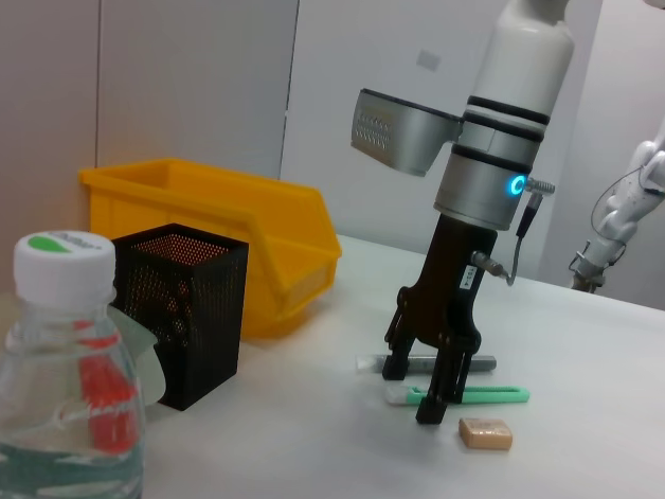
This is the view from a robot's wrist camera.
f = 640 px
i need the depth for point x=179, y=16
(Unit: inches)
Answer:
26.6 inches
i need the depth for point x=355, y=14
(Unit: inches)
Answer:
35.6 inches
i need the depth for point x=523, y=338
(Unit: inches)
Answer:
26.5 inches
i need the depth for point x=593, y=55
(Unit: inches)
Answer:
94.3 inches
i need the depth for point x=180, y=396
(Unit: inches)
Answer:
17.7 inches
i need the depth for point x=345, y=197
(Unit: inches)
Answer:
38.4 inches
